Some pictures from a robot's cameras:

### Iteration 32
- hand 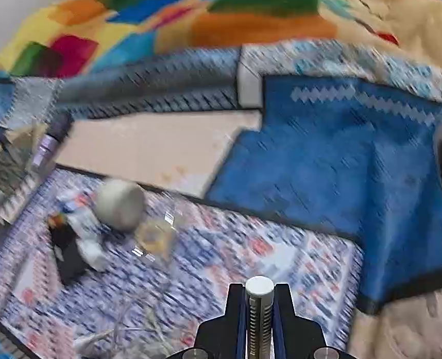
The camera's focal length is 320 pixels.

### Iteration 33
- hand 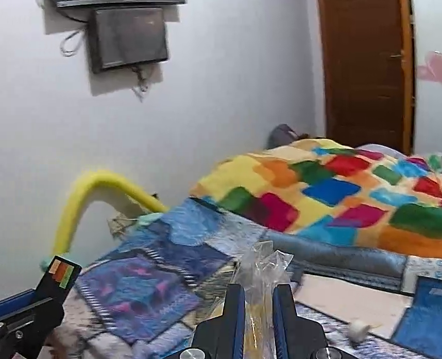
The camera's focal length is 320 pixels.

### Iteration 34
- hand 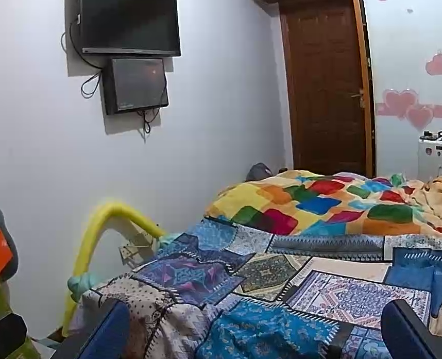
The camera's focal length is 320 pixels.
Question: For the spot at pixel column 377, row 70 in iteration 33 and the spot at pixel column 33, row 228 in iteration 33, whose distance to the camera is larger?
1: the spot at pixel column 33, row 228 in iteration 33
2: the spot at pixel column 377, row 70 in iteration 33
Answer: 2

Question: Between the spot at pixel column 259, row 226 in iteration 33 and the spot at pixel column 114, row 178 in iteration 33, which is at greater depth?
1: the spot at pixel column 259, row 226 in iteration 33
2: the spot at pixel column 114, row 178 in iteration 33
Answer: 2

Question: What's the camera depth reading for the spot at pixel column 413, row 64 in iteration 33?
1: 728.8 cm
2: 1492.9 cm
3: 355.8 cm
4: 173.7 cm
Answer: 4

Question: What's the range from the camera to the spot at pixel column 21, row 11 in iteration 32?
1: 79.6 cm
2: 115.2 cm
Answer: 2

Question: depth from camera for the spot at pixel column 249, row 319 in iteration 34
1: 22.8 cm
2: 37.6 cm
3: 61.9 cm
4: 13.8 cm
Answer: 3

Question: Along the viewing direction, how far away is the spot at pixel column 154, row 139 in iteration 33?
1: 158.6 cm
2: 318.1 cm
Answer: 1

